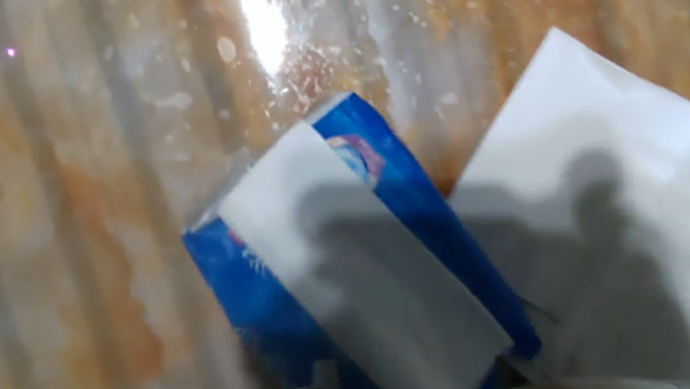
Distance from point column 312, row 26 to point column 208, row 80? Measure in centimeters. 5.6
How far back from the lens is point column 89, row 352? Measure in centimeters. 33.8
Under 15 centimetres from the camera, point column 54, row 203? No.
